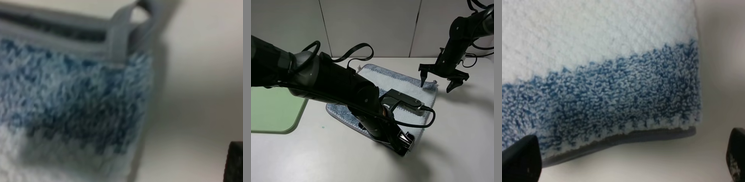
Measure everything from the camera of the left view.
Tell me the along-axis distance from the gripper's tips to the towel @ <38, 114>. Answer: About 2.2 cm, forward only.
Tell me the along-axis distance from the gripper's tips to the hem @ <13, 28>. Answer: About 2.6 cm, forward only.
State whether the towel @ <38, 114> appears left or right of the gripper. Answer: Left!
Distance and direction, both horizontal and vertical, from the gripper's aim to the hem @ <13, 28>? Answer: Move the gripper 3.6 cm left and 4.9 cm up.
